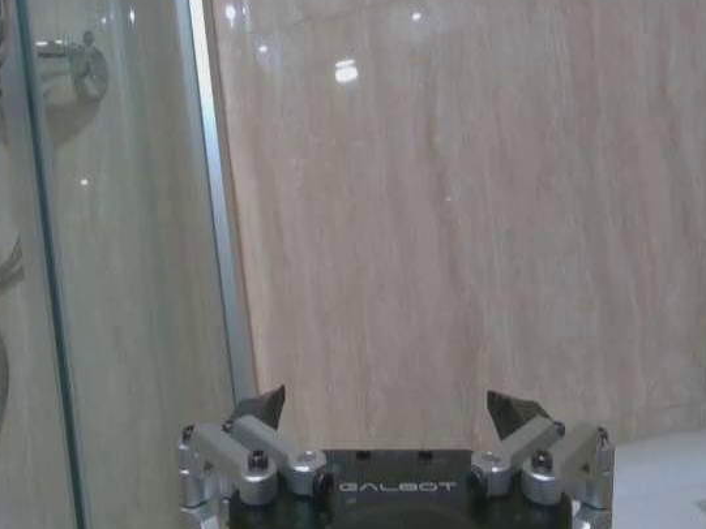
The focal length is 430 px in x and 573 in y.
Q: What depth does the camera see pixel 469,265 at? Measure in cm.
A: 70.7
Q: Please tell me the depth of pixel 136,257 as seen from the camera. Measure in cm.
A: 73.4
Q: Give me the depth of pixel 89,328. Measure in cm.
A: 74.5
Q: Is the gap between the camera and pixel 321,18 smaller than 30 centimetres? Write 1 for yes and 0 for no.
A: 0
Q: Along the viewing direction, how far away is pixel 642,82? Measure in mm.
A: 689
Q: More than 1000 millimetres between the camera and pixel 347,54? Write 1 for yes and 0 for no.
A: 0
